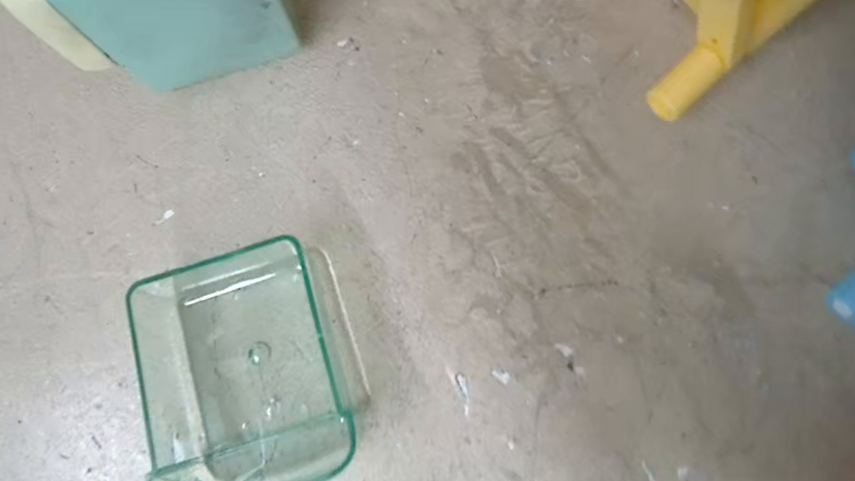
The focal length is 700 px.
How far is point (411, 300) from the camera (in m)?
0.215
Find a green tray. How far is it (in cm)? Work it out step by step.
Location: (239, 381)
Opposite edges: (143, 408), (352, 347)
Size in pixels = sqrt((352 - 143)^2 + (408 - 347)^2) = 218 px
Physical size ≈ 6.7 cm
Depth = focal length * physical size / size in pixels = 700 * 6.7 / 218 = 21.5 cm
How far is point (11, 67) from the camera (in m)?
0.236
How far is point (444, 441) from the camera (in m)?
0.207
